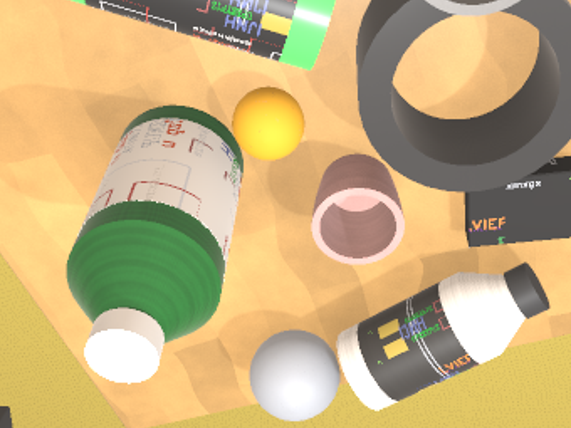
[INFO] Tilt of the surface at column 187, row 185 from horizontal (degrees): 90
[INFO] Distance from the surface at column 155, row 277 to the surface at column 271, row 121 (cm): 11
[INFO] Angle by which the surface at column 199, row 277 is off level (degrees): 55
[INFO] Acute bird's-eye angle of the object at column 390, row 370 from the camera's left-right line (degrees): 37
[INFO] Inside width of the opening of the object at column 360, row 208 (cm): 4
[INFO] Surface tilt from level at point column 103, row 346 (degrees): 0
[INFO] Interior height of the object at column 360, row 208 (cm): 4
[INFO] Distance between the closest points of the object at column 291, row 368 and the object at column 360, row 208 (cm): 8
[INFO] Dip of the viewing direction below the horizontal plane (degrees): 56
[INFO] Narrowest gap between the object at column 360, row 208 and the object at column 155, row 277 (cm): 4
